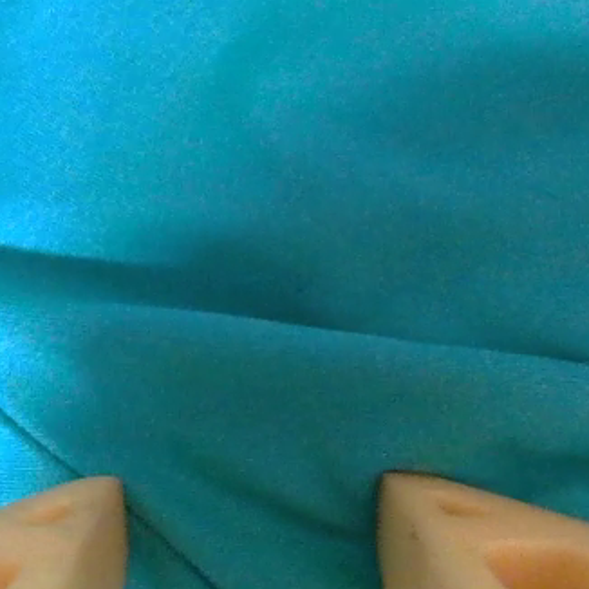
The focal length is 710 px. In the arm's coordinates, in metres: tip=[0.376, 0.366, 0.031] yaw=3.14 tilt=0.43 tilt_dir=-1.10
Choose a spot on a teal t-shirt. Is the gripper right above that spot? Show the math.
Teal t-shirt: pixel (241, 161)
Going straight down, the gripper lands at: (252, 506)
Offset right in the picture: about -0.001 m
Offset up in the picture: about 0.046 m
Picture right, in the arm's axes = (cos(yaw), sin(yaw)) = (cos(3.14), sin(3.14)) = (-1.000, 0.002)
Picture up, in the arm's axes = (-sin(yaw), cos(yaw)) = (-0.002, -1.000)
Move = offset right * picture right + offset up * picture up = -0.001 * (-1.000, 0.002) + 0.046 * (-0.002, -1.000) = (0.001, -0.046) m
New position = tip + move = (0.376, 0.366) + (0.001, -0.046) = (0.377, 0.320) m
Distance to move = sqrt(0.001^2 + (-0.046)^2) = 0.046 m
Lined up (within 0.02 m)? 0.046 >= 0.02, so no
